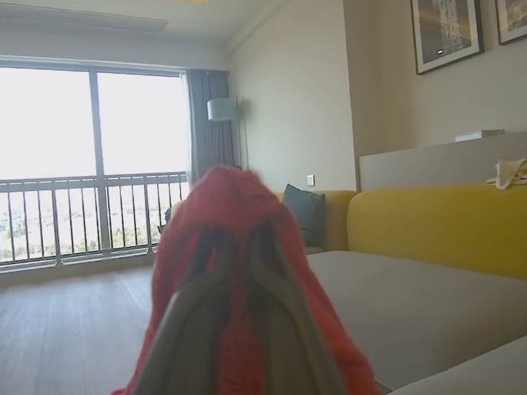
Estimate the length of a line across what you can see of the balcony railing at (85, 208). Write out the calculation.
True span ≈ 72.6 cm
Endpoints: (83, 176), (89, 257)
Span in pixels = √((89 - 83)² + (257 - 176)²) = 81 px
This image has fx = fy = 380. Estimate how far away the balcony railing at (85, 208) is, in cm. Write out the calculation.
Distance from the camera = focal length · true span / span in pixels = 380 · 72.6 / 81 = 340.6 cm
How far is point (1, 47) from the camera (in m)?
3.023
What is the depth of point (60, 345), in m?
1.810
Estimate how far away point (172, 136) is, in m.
3.764
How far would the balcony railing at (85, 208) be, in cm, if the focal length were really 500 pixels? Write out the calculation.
Distance from the camera = focal length · true span / span in pixels = 500 · 72.6 / 81 = 448.1 cm
